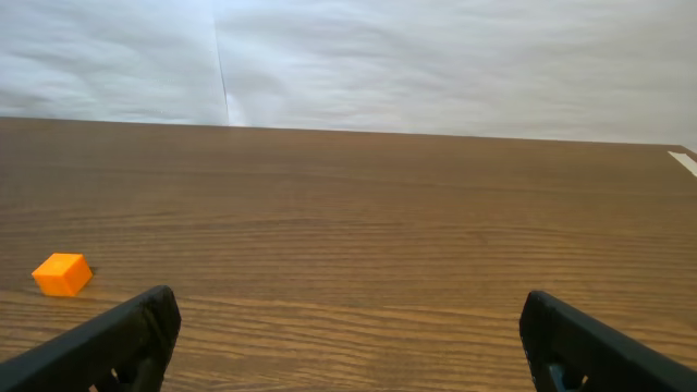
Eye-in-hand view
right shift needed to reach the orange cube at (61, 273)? no
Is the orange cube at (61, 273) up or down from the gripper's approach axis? Down.
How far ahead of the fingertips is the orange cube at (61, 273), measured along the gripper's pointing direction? Approx. 15.5 cm.
